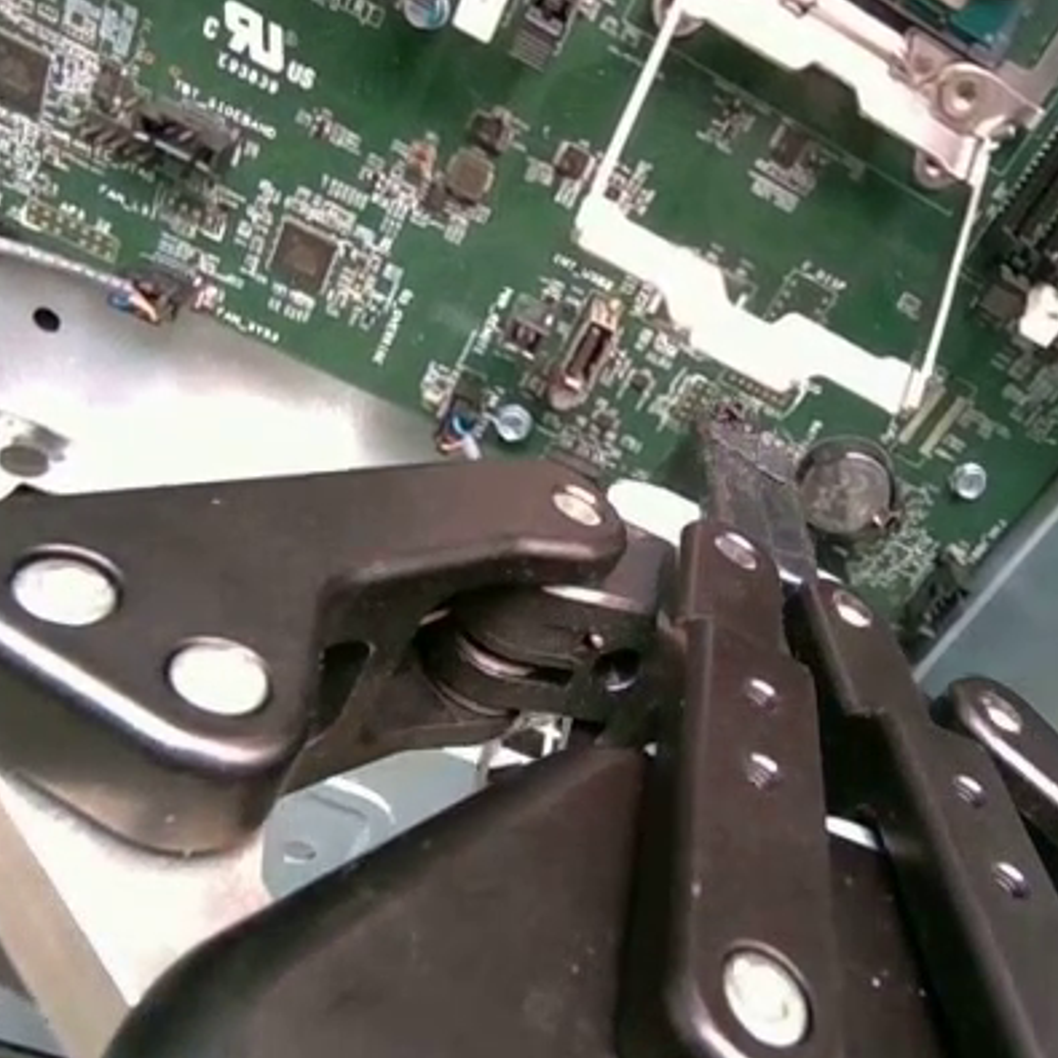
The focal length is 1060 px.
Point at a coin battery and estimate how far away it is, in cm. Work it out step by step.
Location: (855, 486)
Opposite edges: (847, 437), (847, 539)
Size in pixels = 539 - 437 = 102 px
Real size ≈ 2.4 cm
Depth = focal length × real size / size in pixels = 1060 × 2.4 / 102 = 24.9 cm
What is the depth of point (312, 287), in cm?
21.3
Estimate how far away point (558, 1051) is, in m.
0.061
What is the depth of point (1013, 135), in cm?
19.3
